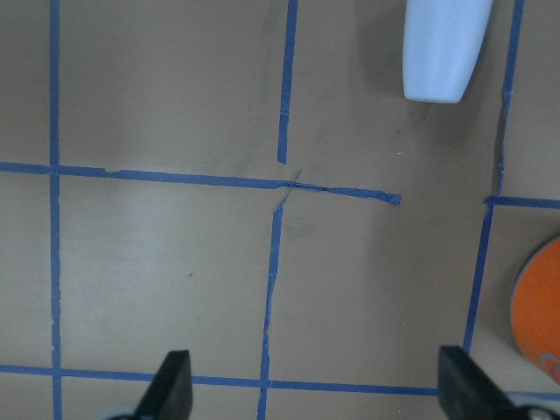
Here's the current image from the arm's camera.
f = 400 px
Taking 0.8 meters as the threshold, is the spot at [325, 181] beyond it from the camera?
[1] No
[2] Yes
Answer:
1
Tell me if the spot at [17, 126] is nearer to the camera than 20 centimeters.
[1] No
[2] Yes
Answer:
1
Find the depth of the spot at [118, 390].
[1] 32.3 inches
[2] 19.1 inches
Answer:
2
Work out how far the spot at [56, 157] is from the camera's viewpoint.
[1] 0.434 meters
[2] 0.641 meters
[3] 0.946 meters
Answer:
1
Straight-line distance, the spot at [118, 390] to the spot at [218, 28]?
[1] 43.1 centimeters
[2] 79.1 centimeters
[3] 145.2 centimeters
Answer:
1
